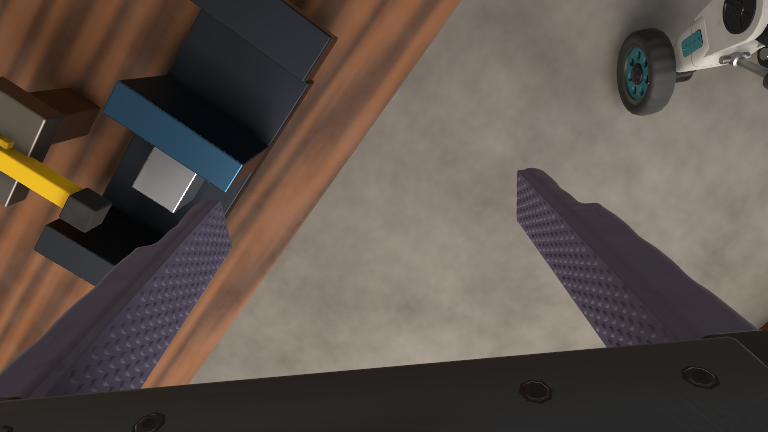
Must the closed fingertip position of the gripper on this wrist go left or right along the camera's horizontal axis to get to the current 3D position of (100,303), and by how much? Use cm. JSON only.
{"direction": "left", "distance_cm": 7.1}

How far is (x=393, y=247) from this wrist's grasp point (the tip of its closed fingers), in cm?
127.5

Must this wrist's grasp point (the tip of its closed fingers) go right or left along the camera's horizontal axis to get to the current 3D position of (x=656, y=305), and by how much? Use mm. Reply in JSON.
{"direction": "right", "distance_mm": 67}

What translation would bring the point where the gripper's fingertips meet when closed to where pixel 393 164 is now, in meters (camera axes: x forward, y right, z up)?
(1.181, 0.034, 0.150)

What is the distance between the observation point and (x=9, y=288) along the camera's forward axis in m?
0.629

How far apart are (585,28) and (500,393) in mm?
1387

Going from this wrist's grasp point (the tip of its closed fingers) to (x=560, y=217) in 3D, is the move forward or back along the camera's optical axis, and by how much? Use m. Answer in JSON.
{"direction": "back", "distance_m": 0.054}

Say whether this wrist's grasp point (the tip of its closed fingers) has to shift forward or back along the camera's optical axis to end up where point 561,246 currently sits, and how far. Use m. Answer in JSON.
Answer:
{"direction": "back", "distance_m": 0.053}

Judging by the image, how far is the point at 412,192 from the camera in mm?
1416

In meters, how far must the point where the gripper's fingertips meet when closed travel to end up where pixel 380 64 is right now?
0.347

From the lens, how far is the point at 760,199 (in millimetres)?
1381

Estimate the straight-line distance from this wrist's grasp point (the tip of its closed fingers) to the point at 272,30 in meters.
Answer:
0.296

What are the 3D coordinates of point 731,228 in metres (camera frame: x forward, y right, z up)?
(1.415, 1.049, -0.038)

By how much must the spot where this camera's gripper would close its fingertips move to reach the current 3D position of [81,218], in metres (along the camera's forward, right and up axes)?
(0.201, -0.258, -0.005)

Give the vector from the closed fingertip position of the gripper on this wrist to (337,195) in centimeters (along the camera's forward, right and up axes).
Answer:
(122.0, -13.6, 6.0)

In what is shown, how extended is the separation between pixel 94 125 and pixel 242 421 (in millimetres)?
592

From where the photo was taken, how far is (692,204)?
1.394m

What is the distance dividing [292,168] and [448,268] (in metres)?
1.014

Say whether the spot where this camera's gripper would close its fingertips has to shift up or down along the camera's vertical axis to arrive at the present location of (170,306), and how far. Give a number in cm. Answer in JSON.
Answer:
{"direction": "down", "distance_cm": 3.2}

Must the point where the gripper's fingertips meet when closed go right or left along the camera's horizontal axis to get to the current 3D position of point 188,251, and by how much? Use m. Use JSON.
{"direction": "left", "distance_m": 0.065}
